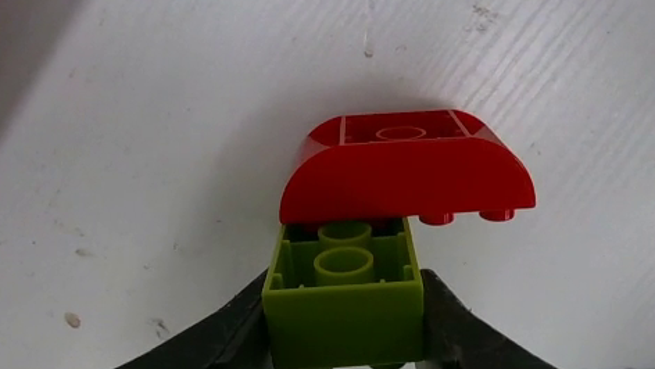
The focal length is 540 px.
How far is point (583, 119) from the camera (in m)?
0.17
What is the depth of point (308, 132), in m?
0.16
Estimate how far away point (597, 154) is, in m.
0.18
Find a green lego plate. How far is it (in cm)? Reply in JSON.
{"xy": [344, 285], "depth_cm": 11.4}
